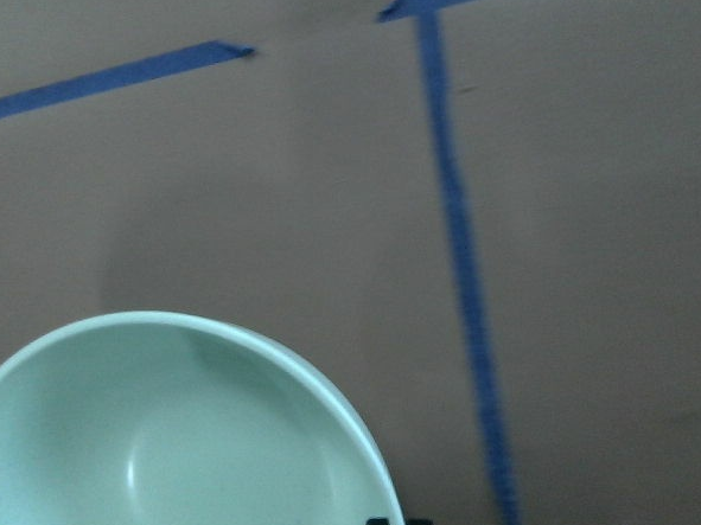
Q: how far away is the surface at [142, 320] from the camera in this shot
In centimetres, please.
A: About 18.2cm
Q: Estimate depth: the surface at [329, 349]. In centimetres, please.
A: About 24.2cm
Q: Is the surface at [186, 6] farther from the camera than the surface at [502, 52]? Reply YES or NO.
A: YES
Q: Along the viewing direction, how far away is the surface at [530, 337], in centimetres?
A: About 21.7cm
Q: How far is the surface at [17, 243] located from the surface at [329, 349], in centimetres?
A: About 17.6cm
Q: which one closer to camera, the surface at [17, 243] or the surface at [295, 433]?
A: The surface at [295, 433]
